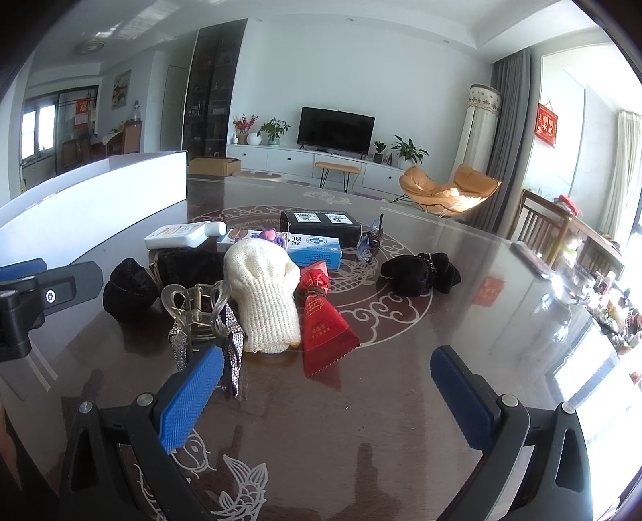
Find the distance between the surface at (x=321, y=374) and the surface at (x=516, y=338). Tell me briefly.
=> Roughly 0.239m in a straight line.
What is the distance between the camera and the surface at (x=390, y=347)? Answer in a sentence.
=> The surface at (x=390, y=347) sits about 0.197m away.
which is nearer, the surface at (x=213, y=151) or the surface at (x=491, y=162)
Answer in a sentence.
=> The surface at (x=491, y=162) is nearer the lens.
